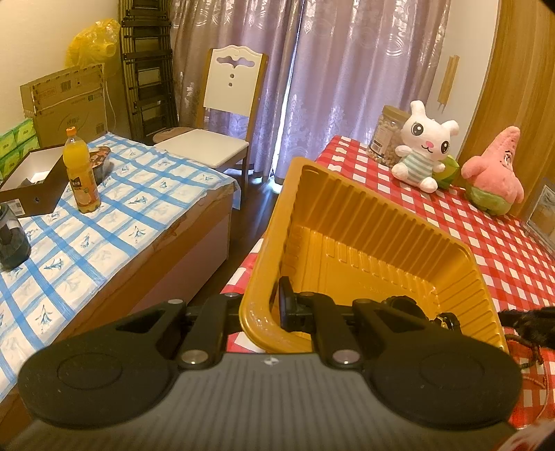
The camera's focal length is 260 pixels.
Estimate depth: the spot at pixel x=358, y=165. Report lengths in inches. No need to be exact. Close to 21 in.
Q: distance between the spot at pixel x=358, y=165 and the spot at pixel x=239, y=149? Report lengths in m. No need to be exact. 0.90 m or so.
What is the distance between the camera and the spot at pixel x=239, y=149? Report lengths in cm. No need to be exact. 132 cm.
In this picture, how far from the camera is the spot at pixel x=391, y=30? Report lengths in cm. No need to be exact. Close to 102 cm.
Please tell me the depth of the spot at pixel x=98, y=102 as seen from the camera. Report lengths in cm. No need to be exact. It's 100 cm away.
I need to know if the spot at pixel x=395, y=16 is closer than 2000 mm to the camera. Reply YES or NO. YES
